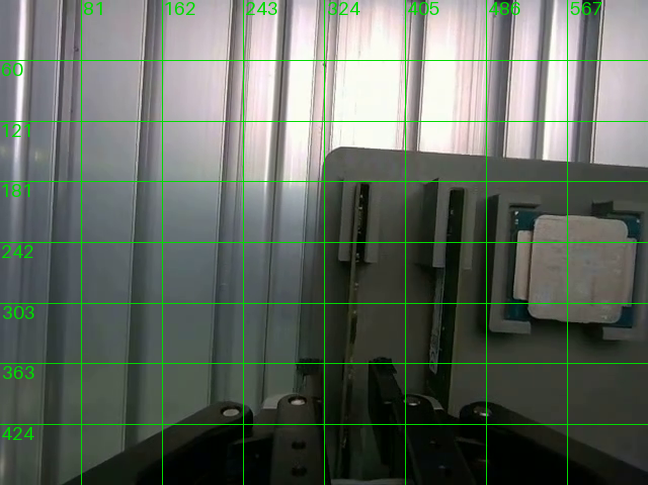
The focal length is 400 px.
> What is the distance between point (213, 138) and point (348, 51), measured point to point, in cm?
7.3cm
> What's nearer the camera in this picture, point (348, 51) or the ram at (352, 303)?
The ram at (352, 303)
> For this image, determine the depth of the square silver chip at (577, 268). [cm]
15.8cm
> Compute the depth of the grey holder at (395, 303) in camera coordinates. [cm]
17.3cm
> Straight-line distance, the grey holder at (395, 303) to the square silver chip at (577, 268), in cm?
7.4cm
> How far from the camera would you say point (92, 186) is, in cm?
18.1cm
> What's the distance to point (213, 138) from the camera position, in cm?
18.0cm
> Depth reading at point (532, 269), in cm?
15.9cm
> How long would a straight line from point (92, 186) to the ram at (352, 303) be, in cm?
13.0cm
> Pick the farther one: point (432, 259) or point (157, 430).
Point (157, 430)
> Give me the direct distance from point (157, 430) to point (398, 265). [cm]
13.2cm
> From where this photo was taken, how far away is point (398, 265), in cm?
17.3cm
